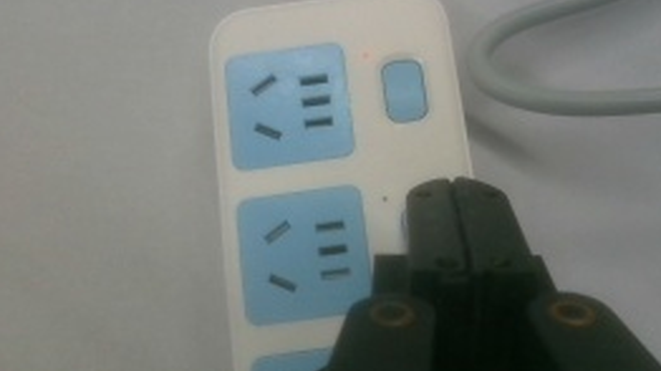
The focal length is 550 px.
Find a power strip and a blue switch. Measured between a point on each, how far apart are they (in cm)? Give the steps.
Power strip: pixel (291, 175), depth: about 15.0 cm
Blue switch: pixel (407, 89), depth: about 15.5 cm
Offset in the image plane: about 4.0 cm
Depth offset = 15.5 - 15.0 = 0.5 cm
Distance = sqrt(offset in the image plane^2 + depth offset^2) = sqrt(4.0^2 + 0.5^2) = 4.0 cm
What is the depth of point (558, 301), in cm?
7.5
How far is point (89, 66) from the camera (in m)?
0.188
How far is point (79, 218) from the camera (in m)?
0.179
